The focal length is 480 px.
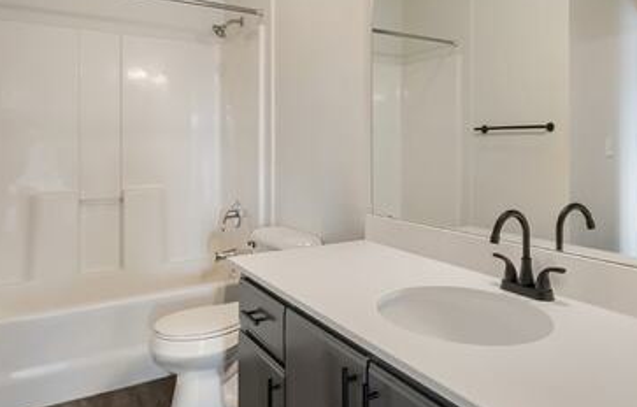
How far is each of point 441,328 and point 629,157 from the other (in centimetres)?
69

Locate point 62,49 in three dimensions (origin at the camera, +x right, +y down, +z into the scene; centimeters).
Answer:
(-154, -96, 311)

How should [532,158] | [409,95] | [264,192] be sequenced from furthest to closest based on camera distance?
[264,192] → [409,95] → [532,158]

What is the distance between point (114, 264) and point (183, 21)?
1679 mm

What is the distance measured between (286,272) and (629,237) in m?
0.98

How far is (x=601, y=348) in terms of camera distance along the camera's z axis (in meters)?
0.89

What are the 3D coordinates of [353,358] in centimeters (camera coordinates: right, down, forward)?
(8, 33, 107)

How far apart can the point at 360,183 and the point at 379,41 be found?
61cm

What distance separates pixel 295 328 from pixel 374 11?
4.18 ft

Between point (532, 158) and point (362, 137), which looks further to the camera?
point (362, 137)

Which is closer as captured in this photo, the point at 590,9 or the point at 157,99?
the point at 590,9

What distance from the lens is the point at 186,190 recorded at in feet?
11.6

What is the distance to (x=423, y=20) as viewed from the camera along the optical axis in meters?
1.71

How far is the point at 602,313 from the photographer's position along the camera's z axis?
107cm

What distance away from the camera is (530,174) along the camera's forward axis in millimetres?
1349

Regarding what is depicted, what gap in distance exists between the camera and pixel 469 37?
1.52 meters

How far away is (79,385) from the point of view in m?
2.67

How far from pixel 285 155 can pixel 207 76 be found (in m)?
1.19

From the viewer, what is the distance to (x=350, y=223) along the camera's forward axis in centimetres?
215

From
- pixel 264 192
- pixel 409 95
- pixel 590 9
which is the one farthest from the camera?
pixel 264 192

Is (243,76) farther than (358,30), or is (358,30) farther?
(243,76)

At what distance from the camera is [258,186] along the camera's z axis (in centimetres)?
296

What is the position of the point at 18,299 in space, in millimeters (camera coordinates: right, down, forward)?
(-1639, 507, 3049)
